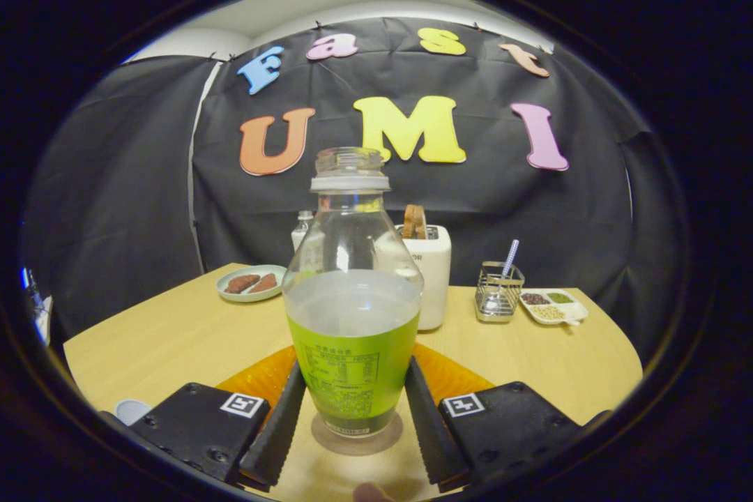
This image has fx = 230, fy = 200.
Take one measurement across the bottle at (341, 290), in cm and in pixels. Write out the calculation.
Physical span: about 6.0 cm
Edges: (283, 281), (419, 302)
Span in the image = sqrt((419 - 283)^2 + (302 - 281)^2) = 138 px
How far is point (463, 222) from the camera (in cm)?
57.9
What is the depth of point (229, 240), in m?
0.798
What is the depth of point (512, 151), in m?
0.463
